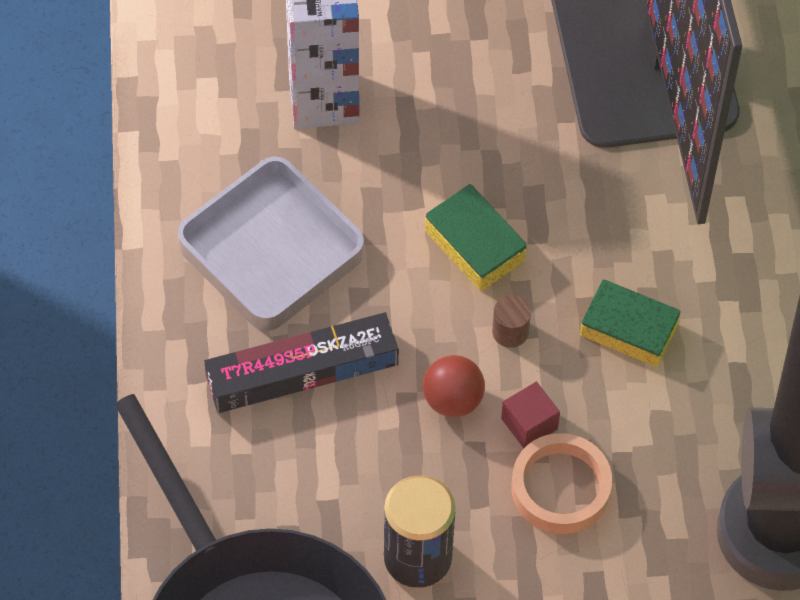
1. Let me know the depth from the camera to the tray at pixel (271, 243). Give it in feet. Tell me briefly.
About 9.7ft.
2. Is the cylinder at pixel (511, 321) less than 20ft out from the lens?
yes
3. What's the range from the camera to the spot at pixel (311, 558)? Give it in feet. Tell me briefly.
Maybe 9.1ft.
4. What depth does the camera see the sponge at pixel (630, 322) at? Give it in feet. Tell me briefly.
Depth: 9.5ft.
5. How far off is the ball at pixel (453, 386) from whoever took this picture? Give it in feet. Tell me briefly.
Looks like 9.3ft.
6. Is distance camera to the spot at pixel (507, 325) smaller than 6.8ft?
no
